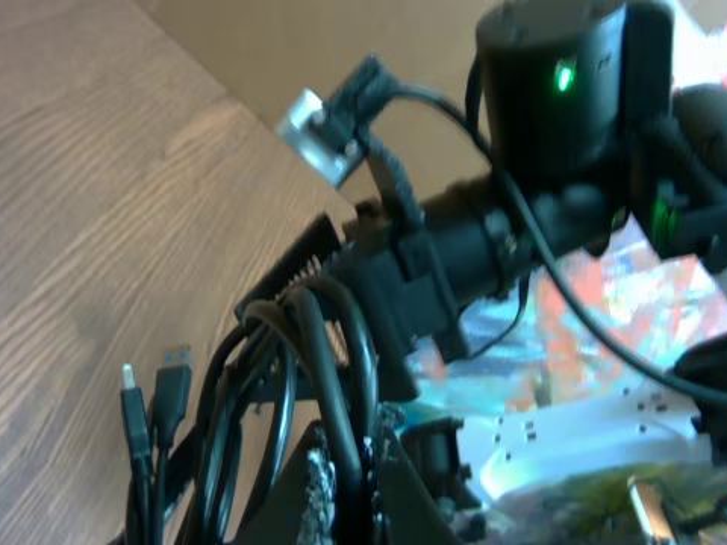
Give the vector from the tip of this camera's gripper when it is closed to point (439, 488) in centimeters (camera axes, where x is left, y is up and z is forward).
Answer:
(-6.8, -15.4, 33.2)

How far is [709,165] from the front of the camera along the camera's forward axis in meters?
0.209

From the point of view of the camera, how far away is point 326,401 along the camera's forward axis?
0.088 m

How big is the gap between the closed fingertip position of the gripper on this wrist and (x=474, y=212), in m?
0.155

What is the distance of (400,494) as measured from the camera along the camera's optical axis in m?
0.066

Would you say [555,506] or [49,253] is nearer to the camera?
[49,253]

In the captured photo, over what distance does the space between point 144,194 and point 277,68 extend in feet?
1.163

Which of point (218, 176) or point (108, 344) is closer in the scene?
point (108, 344)

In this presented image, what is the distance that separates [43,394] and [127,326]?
3.94 inches

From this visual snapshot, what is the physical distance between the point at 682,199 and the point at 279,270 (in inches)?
7.86

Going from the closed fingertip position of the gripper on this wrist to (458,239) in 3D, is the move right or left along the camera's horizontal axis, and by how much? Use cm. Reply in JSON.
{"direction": "right", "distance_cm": 4.4}

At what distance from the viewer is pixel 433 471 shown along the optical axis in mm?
434

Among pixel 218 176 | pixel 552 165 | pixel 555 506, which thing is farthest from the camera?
pixel 555 506

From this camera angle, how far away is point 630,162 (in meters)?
0.223

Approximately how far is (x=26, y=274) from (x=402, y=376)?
15.08 inches

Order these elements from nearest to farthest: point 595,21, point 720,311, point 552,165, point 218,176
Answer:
point 595,21 → point 552,165 → point 218,176 → point 720,311

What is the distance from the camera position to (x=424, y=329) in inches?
8.12

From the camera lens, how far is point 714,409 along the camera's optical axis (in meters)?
0.368

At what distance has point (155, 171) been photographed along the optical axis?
60.2 cm

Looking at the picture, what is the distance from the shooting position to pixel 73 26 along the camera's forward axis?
629 millimetres

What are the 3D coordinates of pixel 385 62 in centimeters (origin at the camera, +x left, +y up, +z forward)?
(-3.4, 33.1, 77.6)

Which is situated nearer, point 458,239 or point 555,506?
point 458,239

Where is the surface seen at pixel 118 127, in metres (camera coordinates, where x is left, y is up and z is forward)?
(0.299, 0.177, 0.596)

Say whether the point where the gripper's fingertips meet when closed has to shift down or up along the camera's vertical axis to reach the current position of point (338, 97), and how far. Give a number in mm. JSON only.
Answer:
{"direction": "up", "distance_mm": 107}

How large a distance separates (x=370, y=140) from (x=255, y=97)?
2.272 ft

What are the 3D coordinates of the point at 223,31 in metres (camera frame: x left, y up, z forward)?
(0.222, 0.383, 0.776)

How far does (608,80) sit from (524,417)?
32.2cm
